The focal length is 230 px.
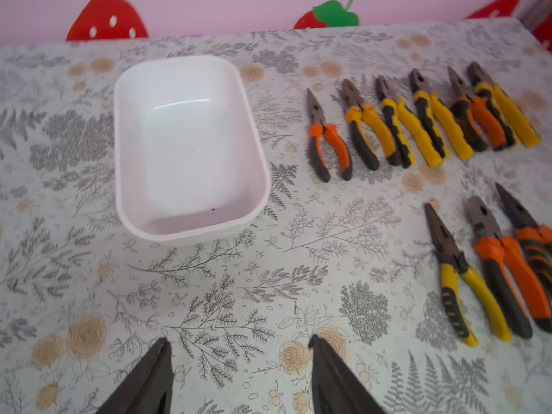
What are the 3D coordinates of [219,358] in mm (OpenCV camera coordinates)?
(-59, 147, 230)

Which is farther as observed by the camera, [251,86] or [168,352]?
[251,86]

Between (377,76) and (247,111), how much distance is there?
0.283 m

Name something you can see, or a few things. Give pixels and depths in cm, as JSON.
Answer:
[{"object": "storage box", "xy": [182, 150], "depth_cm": 32.1}, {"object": "bench", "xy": [32, 273], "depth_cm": 23.2}]

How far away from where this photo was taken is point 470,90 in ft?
1.416

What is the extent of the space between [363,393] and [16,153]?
0.468m

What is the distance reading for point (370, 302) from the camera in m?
0.276

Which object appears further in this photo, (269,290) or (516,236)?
(516,236)

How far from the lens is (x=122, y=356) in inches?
8.49

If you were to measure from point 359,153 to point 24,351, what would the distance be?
0.453 meters

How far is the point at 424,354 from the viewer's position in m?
0.263

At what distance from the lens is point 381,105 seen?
1.298ft

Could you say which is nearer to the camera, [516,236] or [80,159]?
[80,159]

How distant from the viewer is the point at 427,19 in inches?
21.75

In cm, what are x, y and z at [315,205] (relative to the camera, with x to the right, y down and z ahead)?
(4.9, -0.1, 31.7)

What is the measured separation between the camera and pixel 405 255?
307 millimetres

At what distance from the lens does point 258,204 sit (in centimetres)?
23.4

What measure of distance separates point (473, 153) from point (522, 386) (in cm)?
27.9
